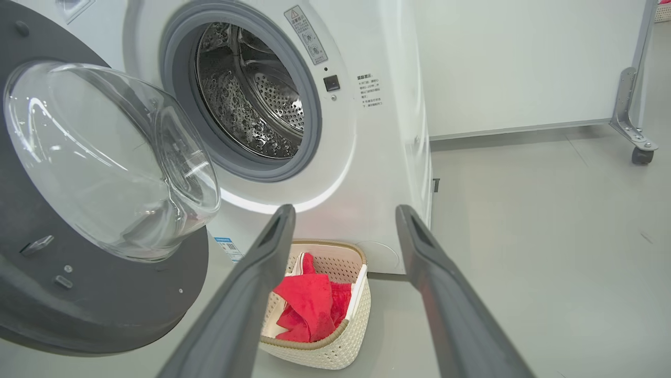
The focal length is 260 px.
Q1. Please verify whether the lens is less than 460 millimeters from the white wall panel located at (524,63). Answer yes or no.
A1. no

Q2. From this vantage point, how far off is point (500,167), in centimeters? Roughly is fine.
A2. 90 centimeters or so.

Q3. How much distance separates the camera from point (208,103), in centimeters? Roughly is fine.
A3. Point (208,103) sits about 56 centimeters away.

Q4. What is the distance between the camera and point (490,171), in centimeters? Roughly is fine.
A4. Somewhere near 90 centimeters.

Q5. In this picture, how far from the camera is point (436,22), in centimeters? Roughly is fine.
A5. Point (436,22) sits about 79 centimeters away.

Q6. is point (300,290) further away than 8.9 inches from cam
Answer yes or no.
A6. yes

